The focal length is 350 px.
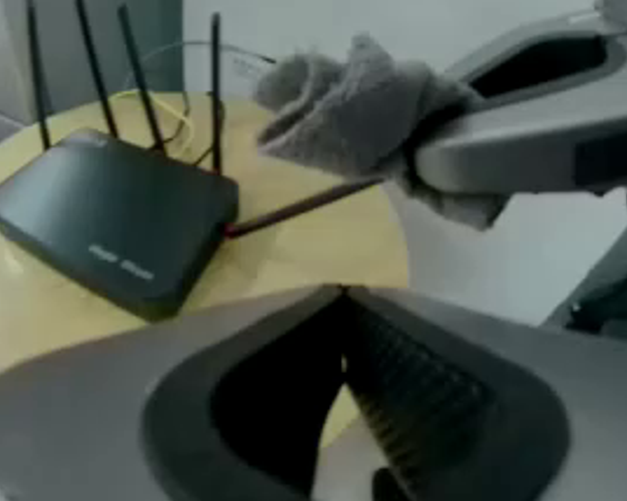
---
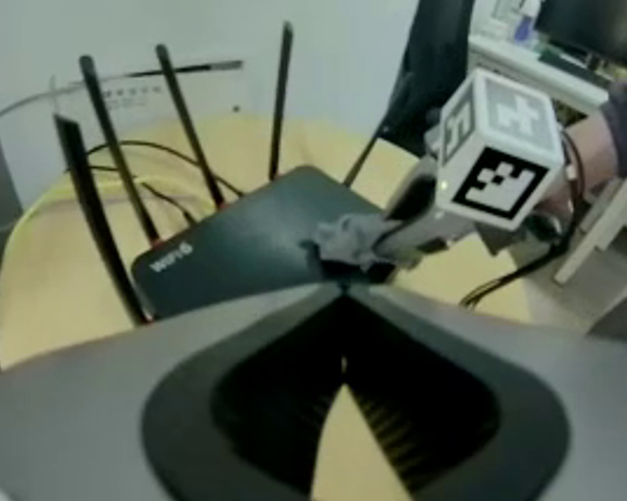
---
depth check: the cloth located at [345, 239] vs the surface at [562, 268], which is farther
the surface at [562, 268]

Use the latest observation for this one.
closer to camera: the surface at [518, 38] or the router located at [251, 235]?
the router located at [251, 235]

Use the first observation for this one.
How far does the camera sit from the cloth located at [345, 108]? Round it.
9 cm

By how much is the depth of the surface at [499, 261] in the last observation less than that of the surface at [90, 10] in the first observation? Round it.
7 cm

